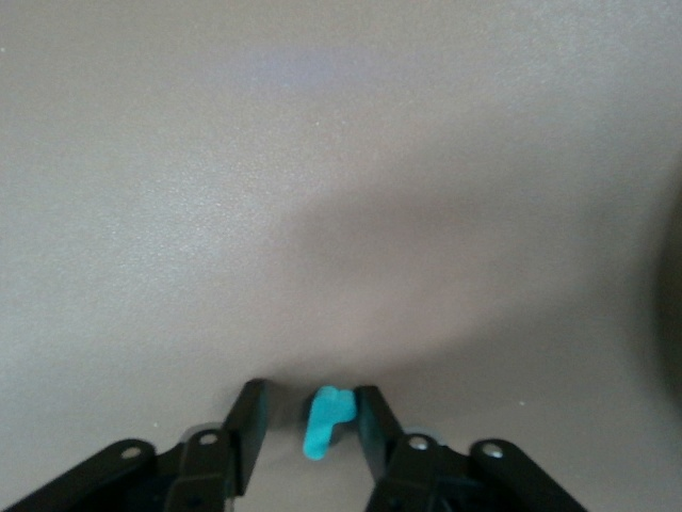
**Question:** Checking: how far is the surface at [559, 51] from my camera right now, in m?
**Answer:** 0.136

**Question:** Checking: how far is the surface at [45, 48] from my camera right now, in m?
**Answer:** 0.148

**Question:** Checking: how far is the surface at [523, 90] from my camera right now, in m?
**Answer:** 0.138

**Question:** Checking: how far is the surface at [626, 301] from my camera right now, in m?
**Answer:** 0.143

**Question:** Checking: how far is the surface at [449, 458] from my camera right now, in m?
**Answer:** 0.110

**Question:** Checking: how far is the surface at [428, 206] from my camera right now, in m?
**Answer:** 0.144

